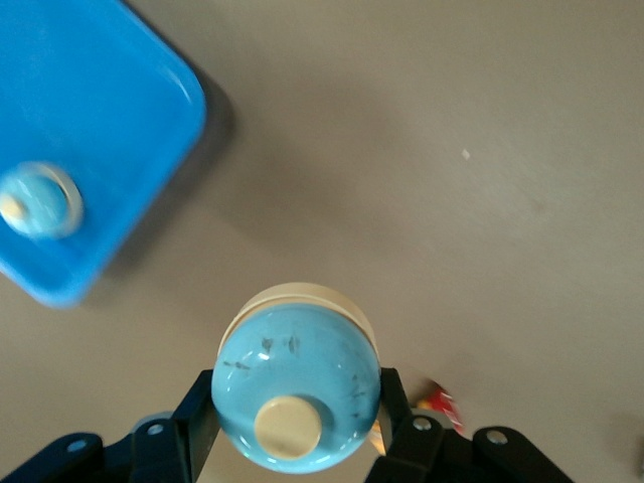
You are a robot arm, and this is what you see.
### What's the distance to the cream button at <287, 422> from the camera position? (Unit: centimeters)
11.1 centimeters

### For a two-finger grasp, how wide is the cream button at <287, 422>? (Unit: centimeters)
1.9 centimeters

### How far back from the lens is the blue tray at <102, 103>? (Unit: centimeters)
32.6 centimeters

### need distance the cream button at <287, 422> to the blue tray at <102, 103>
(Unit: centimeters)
32.6 centimeters

